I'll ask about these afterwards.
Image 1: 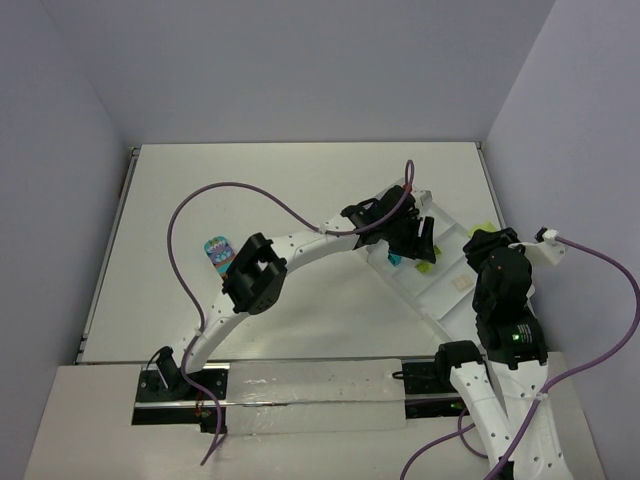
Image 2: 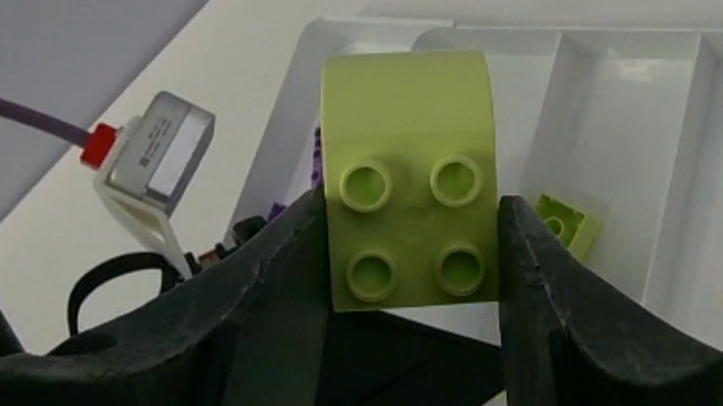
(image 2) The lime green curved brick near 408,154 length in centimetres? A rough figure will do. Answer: 5 centimeters
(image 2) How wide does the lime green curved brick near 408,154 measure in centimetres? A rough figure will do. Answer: 3 centimeters
